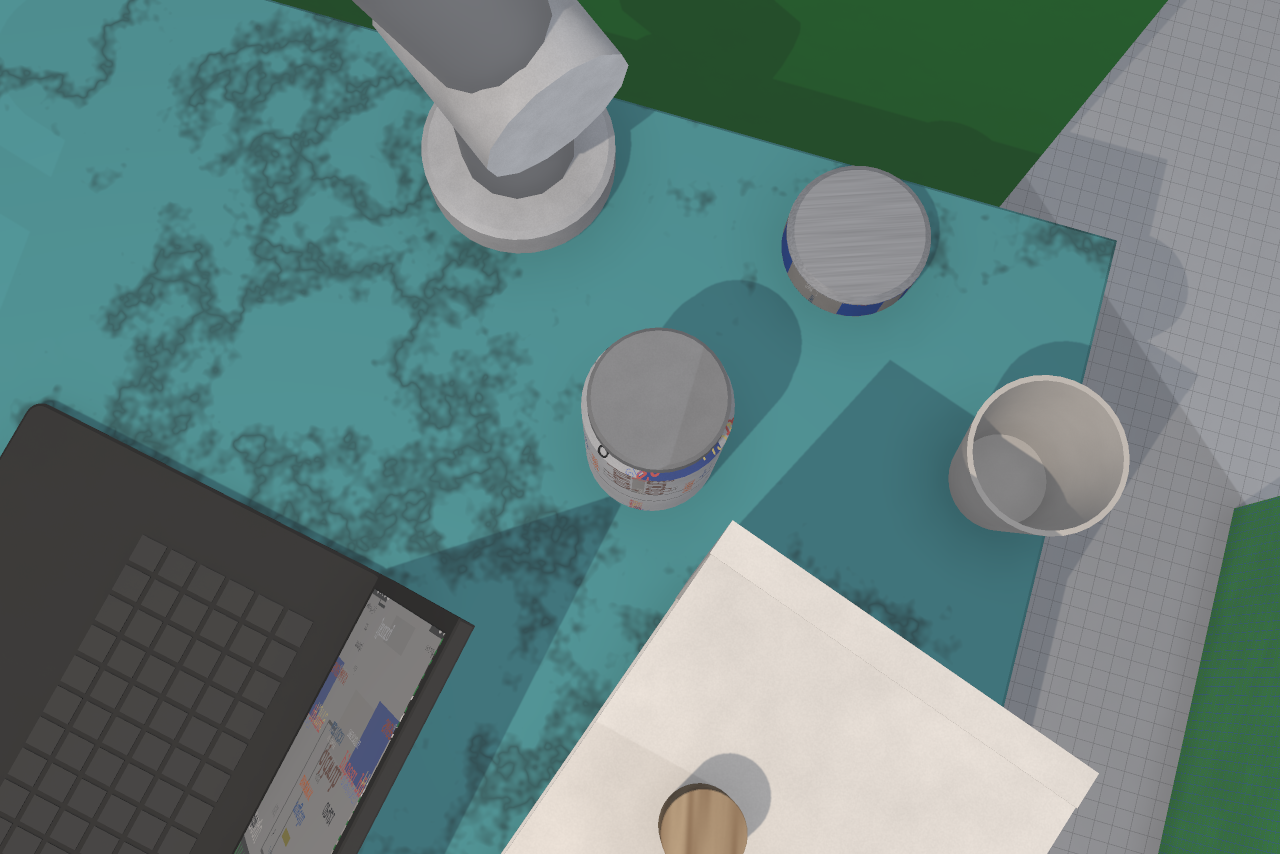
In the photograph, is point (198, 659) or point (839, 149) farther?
point (839, 149)

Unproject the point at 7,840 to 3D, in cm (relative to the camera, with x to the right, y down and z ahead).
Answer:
(-34.9, 22.8, 79.3)

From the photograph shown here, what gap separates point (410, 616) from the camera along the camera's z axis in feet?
2.305

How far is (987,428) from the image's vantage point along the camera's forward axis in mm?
832

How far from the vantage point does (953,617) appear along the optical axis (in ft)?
2.742

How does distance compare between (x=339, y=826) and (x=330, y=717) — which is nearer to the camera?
(x=339, y=826)

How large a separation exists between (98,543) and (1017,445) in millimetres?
537

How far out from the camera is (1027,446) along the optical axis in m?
0.850

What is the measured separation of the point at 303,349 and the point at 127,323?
0.106 m

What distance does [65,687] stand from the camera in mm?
808

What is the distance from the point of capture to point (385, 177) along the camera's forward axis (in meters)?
0.876

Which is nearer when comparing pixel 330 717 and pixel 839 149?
pixel 330 717

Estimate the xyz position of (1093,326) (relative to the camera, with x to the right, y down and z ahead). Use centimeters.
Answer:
(27.4, -6.1, 86.7)

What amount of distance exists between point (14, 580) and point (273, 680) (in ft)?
0.524

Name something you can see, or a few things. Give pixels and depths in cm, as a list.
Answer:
- jar (656, 417): 69.8 cm
- cup (1040, 459): 84.9 cm

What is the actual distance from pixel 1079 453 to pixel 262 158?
514 mm

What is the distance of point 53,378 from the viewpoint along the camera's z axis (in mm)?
851

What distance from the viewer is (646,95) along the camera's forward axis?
137.6cm
